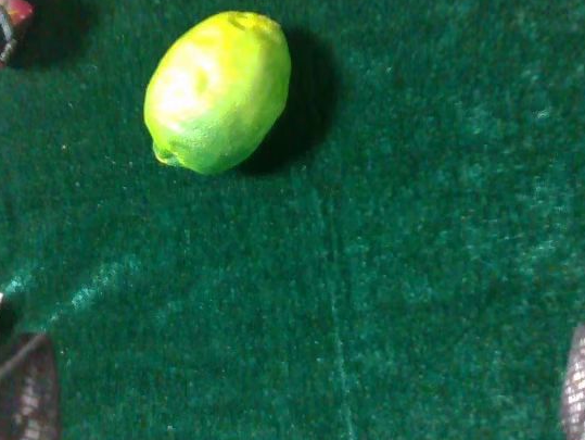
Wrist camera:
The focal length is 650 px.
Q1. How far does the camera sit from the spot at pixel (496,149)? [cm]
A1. 33.3

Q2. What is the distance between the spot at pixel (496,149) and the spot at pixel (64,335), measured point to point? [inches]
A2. 10.6

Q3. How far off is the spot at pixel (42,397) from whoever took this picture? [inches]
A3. 4.1

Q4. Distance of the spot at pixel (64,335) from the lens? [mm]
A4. 396

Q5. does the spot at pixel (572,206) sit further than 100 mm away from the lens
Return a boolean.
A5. true

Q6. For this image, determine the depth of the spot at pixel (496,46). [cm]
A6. 33.1

